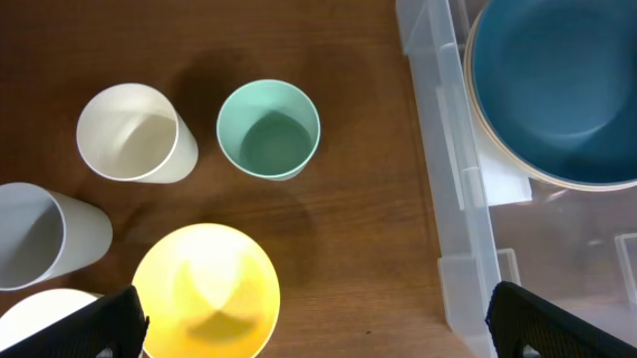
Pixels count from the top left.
In the real scene, the surface at 288,299 and the surface at 362,308 are separated by 68mm, point to point.
The camera is separated from the surface at 362,308 by 333mm.
Seen from the camera, the surface at 189,203 lies at a depth of 349mm.
Seen from the camera, the surface at 288,299 lies at a depth of 334mm.
The distance of the surface at 370,244 from the surface at 189,203 is about 178mm.
The surface at 421,102 sits 357mm from the camera.
The surface at 370,244 sits 342mm from the camera.
